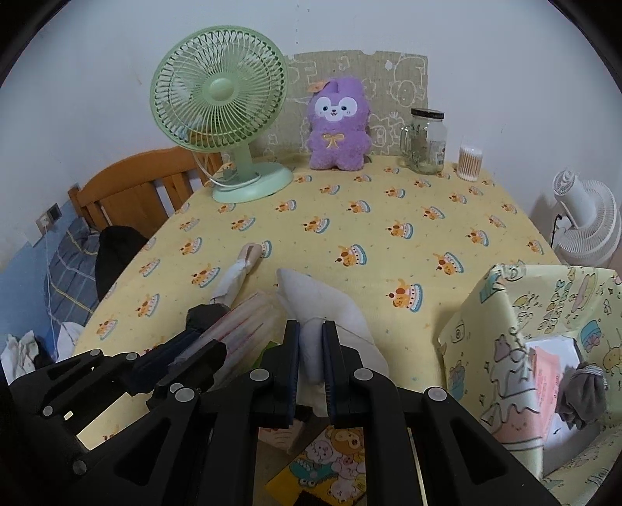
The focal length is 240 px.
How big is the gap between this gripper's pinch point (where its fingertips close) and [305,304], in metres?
0.020

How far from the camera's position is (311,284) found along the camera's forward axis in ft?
0.493

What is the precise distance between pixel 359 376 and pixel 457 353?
10.3 centimetres

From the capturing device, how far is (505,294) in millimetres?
91

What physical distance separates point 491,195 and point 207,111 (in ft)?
1.730

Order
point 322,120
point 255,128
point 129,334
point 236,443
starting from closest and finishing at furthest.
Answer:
point 236,443 → point 129,334 → point 255,128 → point 322,120

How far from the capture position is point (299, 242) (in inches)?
12.10

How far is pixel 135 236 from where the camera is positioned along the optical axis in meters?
0.660

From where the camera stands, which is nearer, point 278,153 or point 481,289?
point 481,289

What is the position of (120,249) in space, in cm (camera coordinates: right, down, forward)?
(-62.1, -6.1, 60.7)

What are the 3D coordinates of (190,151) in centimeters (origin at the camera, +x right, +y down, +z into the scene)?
(-33.7, -33.0, 56.3)

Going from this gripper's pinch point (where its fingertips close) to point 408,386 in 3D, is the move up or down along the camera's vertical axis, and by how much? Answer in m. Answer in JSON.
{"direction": "down", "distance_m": 0.055}

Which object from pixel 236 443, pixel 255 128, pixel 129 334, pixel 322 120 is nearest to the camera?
pixel 236 443

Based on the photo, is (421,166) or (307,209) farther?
(421,166)

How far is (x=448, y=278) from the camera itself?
0.760 feet

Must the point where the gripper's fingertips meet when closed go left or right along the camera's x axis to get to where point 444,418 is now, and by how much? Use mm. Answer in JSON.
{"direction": "right", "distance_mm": 40}

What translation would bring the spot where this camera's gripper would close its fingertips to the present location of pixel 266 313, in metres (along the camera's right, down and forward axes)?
(-0.035, -0.001, 0.054)

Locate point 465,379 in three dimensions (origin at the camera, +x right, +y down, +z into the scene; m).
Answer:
(0.096, 0.068, 0.112)

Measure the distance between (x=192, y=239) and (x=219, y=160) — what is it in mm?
374

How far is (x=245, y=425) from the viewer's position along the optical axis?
0.181 feet

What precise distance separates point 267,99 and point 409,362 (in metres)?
0.390

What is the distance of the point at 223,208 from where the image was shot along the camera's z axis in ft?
1.356

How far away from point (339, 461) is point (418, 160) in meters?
0.516

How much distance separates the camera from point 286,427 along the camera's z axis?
6.5 cm

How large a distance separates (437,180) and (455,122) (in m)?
0.213

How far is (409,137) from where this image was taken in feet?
1.365

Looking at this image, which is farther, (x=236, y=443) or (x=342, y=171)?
(x=342, y=171)
